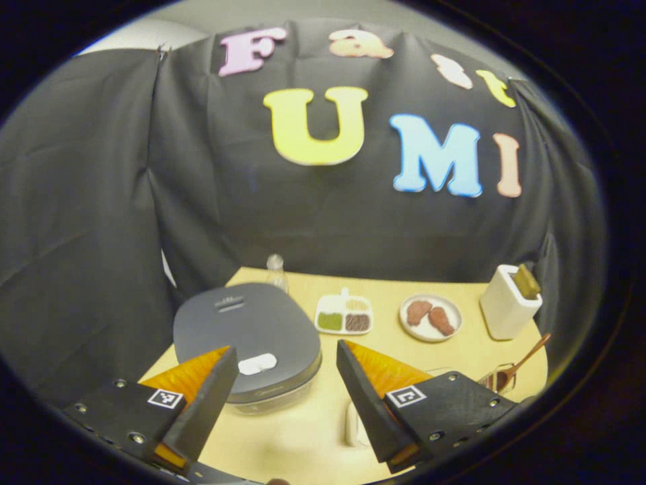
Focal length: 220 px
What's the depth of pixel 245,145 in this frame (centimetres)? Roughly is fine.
64 cm
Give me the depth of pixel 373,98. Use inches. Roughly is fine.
21 in
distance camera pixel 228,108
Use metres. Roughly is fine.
0.58 m
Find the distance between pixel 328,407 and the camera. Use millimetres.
305 mm
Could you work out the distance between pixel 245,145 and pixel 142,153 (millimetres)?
476 mm
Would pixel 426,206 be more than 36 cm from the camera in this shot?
Yes
